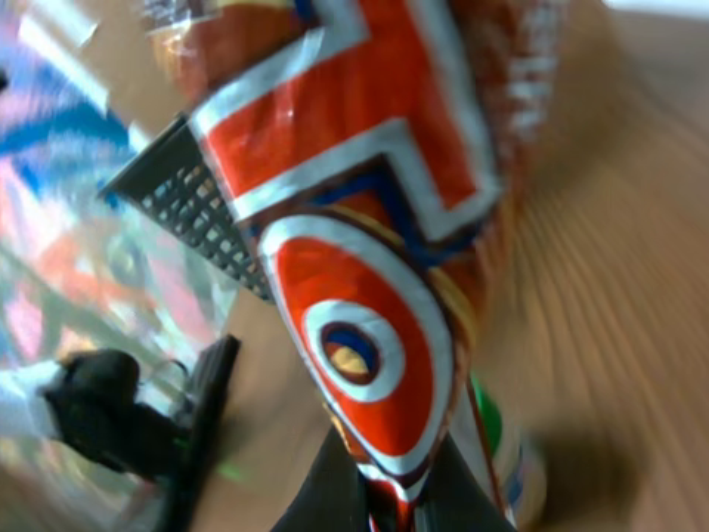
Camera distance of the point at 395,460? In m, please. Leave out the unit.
0.065
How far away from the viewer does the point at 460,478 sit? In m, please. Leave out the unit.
0.064
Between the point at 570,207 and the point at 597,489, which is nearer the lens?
point at 597,489
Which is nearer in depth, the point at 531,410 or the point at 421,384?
point at 421,384
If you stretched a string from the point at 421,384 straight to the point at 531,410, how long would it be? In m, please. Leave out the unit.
0.292
